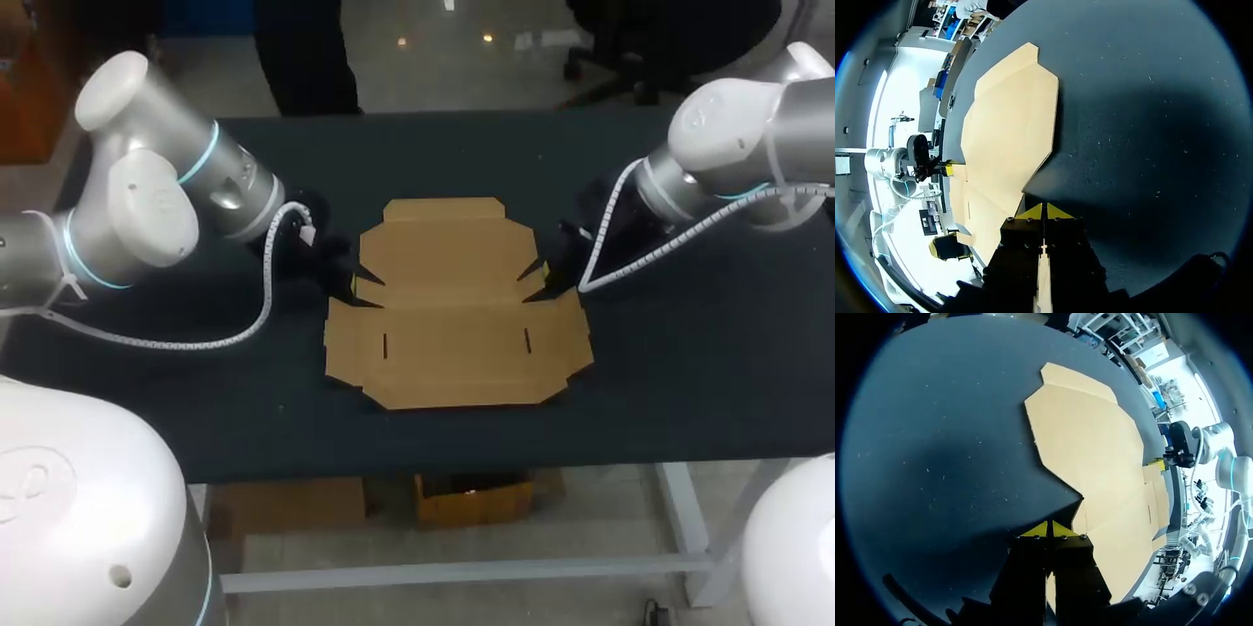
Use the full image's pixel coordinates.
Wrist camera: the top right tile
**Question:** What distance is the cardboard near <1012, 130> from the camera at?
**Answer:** 146mm

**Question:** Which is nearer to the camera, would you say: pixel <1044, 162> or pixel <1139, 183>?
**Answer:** pixel <1139, 183>

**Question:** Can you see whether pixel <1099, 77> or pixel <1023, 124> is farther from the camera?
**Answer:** pixel <1023, 124>

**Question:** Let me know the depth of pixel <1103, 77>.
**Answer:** 80mm

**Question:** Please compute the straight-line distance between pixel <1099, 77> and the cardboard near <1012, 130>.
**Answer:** 103mm

